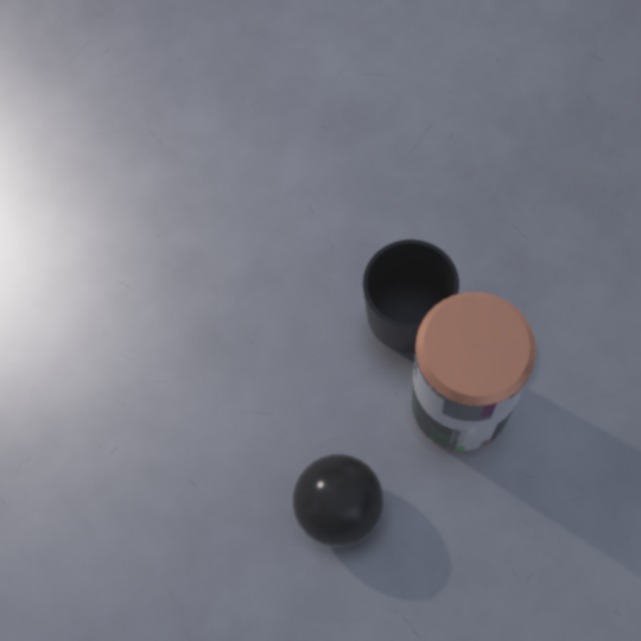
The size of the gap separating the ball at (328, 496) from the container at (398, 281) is 84 mm.
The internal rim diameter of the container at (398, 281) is 57 mm.
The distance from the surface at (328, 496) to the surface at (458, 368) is 115 mm.
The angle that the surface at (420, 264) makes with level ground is 88 deg.
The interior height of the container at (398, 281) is 47 mm.
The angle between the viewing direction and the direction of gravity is 21 deg.
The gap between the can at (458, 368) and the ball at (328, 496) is 44 mm.
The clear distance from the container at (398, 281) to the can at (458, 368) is 10 mm.
